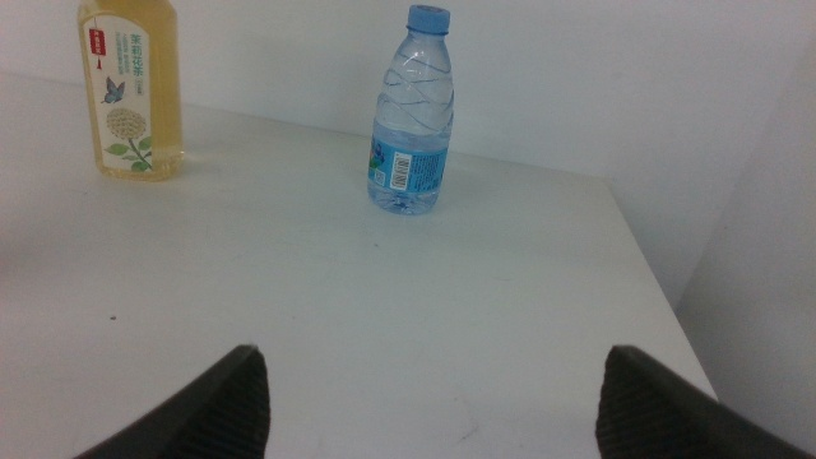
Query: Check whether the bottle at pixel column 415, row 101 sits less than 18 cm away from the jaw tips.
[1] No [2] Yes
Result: [1] No
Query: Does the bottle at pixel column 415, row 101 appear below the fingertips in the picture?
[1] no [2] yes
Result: [1] no
